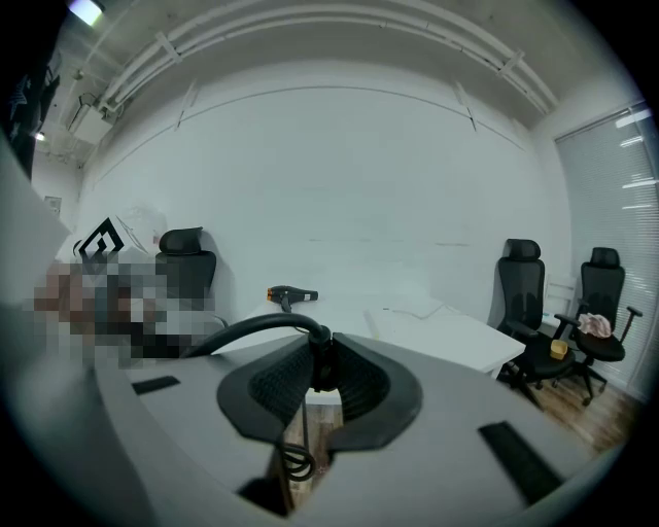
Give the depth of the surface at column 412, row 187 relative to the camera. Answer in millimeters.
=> 795 millimeters
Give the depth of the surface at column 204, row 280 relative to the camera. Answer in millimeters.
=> 719 millimeters
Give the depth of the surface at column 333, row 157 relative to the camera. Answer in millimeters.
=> 784 millimeters
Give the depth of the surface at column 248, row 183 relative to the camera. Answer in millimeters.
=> 798 millimeters
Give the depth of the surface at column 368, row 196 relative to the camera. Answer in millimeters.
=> 800 millimeters
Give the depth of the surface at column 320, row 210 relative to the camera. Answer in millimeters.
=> 808 millimeters
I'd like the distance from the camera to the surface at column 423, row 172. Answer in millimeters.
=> 787 millimeters
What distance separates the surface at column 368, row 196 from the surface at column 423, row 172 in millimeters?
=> 406 millimeters
